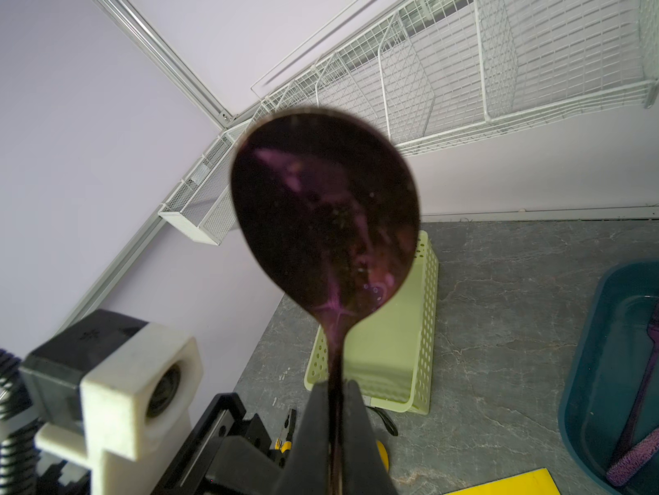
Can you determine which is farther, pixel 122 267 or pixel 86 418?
pixel 122 267

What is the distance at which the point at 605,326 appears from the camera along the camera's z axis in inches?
13.88

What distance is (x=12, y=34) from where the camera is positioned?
493mm

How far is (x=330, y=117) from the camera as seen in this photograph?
0.066m

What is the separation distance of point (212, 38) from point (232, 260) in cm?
48.2

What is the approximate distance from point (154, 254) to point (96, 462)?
64.2cm

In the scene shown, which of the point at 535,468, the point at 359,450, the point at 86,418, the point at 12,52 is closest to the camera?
the point at 359,450

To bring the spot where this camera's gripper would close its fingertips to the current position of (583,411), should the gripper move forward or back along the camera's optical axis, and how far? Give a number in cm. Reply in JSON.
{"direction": "forward", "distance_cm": 23.3}

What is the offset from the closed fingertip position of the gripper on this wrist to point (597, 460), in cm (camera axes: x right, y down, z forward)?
(29.4, 17.2, 21.1)

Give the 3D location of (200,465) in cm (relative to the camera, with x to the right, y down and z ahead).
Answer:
(-6.3, 10.0, 14.1)

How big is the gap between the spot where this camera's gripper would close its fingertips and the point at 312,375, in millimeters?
463

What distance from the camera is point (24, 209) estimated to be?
51.6 cm

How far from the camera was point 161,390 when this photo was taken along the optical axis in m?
0.104

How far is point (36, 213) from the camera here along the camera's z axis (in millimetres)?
525

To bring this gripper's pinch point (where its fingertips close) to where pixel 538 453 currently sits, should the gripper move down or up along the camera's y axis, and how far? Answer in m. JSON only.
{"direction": "down", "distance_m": 0.187}

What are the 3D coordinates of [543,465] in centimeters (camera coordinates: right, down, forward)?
(25.5, 24.2, 33.4)

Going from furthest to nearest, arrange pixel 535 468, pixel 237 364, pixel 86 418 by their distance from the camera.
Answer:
pixel 237 364 > pixel 535 468 > pixel 86 418

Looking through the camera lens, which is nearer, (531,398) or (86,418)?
(86,418)

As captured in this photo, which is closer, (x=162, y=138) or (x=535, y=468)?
(x=535, y=468)

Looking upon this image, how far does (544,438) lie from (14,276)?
866 millimetres

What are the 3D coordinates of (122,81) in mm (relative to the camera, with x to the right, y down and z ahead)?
(-454, -344, 606)

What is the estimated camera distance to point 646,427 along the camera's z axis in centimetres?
29.9

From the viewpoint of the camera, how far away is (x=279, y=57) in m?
0.512

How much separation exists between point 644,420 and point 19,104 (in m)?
1.022

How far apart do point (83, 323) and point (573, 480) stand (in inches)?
18.64

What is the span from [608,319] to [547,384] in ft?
0.359

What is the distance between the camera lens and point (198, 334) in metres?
0.710
